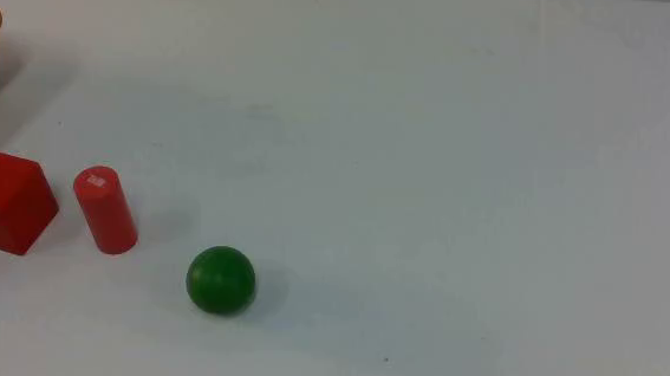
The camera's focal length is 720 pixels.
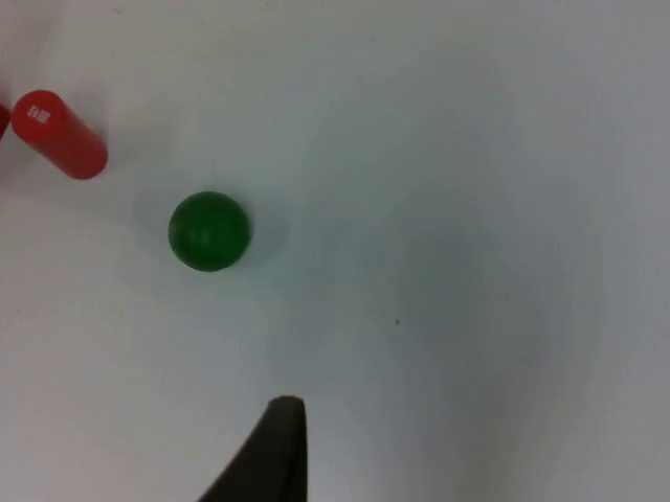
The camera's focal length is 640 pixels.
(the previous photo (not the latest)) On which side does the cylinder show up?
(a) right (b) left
(b)

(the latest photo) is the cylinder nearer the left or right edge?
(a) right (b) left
(b)

